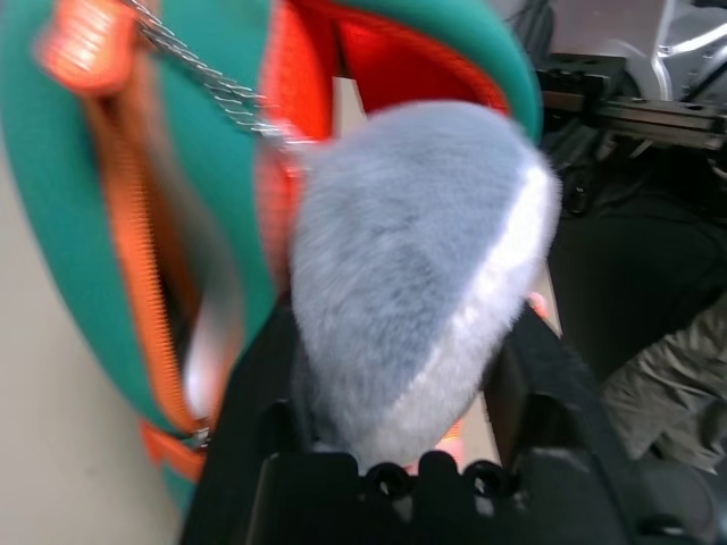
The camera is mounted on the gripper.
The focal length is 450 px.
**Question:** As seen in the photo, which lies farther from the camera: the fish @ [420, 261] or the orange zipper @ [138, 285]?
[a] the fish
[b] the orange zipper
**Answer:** [b] the orange zipper

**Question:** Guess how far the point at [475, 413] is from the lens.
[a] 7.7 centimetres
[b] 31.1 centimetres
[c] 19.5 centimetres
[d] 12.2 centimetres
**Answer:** [b] 31.1 centimetres

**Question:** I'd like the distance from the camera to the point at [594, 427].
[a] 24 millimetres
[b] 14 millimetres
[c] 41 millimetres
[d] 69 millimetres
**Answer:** [d] 69 millimetres

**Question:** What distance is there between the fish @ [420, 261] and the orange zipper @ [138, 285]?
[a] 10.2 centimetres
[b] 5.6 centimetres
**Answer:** [a] 10.2 centimetres

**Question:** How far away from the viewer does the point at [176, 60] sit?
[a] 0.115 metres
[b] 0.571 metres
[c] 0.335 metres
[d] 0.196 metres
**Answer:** [a] 0.115 metres

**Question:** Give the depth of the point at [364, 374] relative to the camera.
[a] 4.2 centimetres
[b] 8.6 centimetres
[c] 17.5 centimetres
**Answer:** [b] 8.6 centimetres

